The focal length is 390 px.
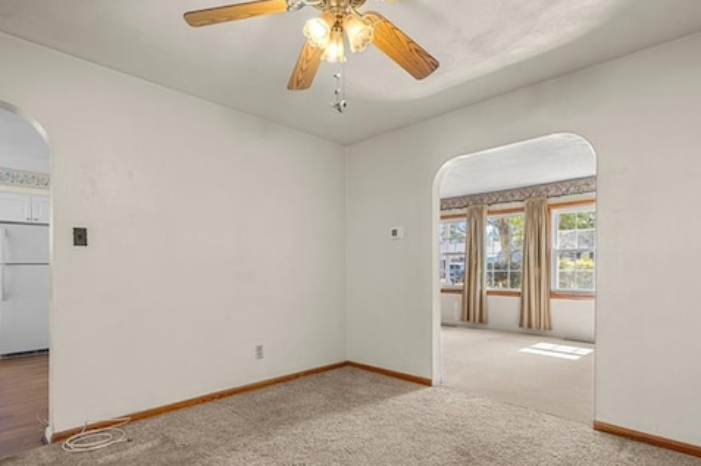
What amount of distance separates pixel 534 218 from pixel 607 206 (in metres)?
4.19

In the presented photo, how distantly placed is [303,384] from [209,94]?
2740 millimetres

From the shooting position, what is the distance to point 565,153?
5153 mm

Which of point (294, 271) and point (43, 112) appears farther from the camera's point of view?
point (294, 271)

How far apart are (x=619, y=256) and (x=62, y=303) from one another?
12.4 ft

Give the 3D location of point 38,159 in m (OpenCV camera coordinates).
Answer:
(-3.99, -0.93, 4.80)

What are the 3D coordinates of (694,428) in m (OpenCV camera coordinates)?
(2.10, 1.21, 2.41)

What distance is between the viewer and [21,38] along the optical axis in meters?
2.41

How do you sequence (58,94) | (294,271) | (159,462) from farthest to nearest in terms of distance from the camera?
(294,271) → (58,94) → (159,462)

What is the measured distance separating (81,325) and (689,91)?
13.8 feet

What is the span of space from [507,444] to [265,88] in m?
3.10

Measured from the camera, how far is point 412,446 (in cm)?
242

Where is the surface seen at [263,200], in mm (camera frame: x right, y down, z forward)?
(-845, -299, 3712)

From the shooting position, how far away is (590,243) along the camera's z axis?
6.43 metres

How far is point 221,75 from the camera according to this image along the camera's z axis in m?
2.91

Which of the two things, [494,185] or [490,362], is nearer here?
[490,362]

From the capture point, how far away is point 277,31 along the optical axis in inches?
93.8

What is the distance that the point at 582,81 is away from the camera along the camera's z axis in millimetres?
3001

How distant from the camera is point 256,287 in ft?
11.7

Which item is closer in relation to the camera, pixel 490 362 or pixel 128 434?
pixel 128 434

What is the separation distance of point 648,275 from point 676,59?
1382mm

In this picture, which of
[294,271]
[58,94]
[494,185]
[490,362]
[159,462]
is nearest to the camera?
[159,462]

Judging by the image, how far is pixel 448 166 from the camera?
3829 millimetres
